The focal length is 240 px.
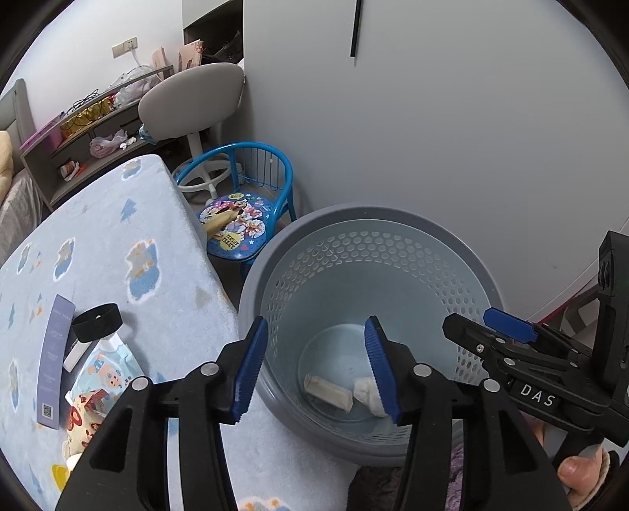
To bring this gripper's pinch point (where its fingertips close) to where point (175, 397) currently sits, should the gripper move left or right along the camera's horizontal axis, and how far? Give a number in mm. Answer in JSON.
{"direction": "left", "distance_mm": 49}

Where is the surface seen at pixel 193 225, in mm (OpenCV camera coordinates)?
(-165, -59, 292)

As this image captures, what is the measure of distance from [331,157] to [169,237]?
412 millimetres

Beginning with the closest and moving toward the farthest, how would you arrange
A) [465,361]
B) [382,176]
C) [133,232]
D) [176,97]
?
[465,361] → [133,232] → [382,176] → [176,97]

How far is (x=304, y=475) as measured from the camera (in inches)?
5.21

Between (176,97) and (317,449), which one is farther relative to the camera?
(176,97)

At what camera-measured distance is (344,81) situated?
367 mm

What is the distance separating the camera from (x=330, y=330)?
0.444 metres

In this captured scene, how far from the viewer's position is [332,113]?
44.2cm

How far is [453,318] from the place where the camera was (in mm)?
144

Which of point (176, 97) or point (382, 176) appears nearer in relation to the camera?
point (382, 176)

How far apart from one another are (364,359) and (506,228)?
0.327 metres

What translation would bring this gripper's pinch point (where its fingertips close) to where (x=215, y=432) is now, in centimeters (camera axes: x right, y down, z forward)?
(-2.7, 1.0, -7.9)

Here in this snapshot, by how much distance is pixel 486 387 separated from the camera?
60mm

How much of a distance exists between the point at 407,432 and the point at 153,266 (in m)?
0.319

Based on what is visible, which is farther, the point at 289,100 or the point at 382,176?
the point at 289,100

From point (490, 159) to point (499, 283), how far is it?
206 millimetres

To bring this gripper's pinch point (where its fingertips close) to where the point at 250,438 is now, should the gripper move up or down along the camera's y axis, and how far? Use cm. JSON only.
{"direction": "down", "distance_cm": 9.5}

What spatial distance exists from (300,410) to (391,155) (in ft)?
1.370

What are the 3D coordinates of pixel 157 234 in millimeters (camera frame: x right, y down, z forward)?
(-202, -43, 258)

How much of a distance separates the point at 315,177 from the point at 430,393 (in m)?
0.627

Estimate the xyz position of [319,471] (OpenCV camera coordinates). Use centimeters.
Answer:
(0.3, 15.3, 13.5)

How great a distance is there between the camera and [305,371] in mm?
393

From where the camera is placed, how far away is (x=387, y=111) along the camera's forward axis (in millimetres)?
343

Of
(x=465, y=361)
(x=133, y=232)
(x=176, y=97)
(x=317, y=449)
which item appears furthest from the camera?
(x=176, y=97)

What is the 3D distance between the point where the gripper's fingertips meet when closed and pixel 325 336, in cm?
32.0

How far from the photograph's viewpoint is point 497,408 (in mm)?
50
